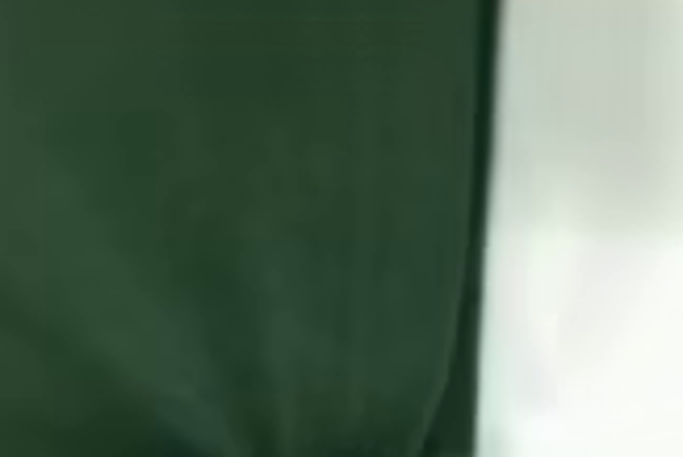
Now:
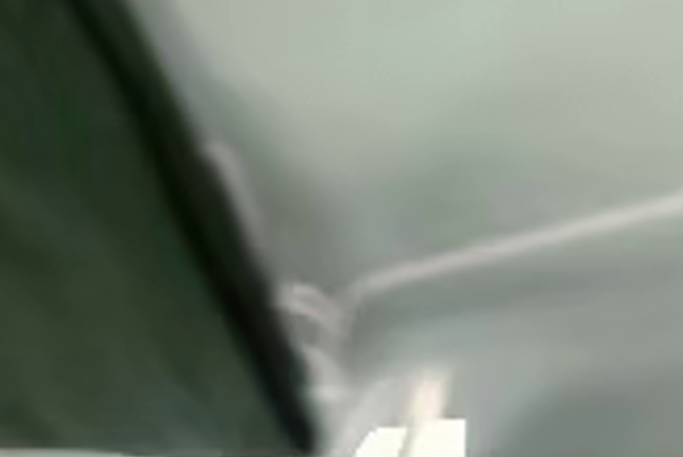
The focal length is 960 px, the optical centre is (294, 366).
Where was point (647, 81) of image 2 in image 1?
out of view
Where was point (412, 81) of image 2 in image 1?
out of view
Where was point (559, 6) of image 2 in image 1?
out of view
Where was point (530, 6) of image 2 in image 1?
out of view
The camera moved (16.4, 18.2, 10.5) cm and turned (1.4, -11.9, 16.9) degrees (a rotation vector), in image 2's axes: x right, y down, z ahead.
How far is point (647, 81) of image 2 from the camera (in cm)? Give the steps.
Match in image 1: out of view, so can't triangulate
Depth by eye ≈ 12.4 cm
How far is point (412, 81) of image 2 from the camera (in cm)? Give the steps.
Match in image 1: out of view, so can't triangulate
Depth by eye ≈ 13.8 cm
